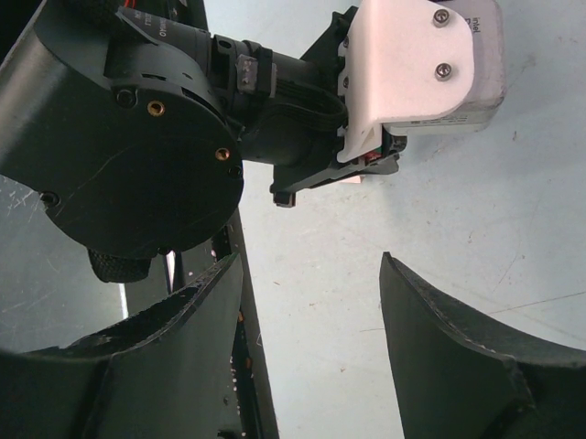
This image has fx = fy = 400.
How far is point column 178, row 216 from where the picture was taken? 4.8 inches
Is point column 139, row 113 farther from the camera than point column 363, row 262, or is it the other way around? point column 363, row 262
If you measured from the camera, how much farther would point column 385, row 145 be than point column 492, row 322? 3.6 inches
Give me the depth of point column 28, row 224. 20.2 inches
Please compute the straight-line distance between point column 28, row 224 and point column 492, row 322. 22.5 inches
What's the depth of point column 179, row 193 in this frame? 4.6 inches
In the actual world, point column 139, row 113 is how far from point column 385, row 145? 4.3 inches
